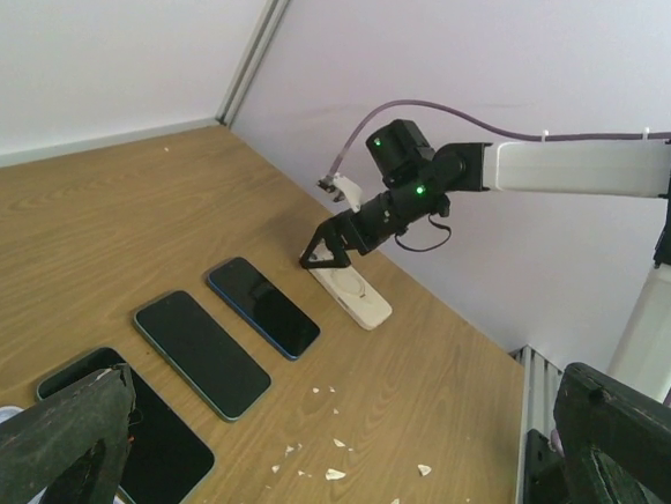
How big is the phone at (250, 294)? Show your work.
True size: about 14.6 cm
Edge pixels: (219, 266), (307, 346)
Size in the image = sqrt((307 - 219)^2 + (346 - 266)^2) = 119 px
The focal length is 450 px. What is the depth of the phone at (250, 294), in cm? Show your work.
Depth = focal length * true size / size in the image = 450 * 14.6 / 119 = 55.2 cm
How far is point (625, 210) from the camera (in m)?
0.694
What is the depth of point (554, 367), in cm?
82.7
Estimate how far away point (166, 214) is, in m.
0.591
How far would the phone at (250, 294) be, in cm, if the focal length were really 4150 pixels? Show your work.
Depth = focal length * true size / size in the image = 4150 * 14.6 / 119 = 509.2 cm
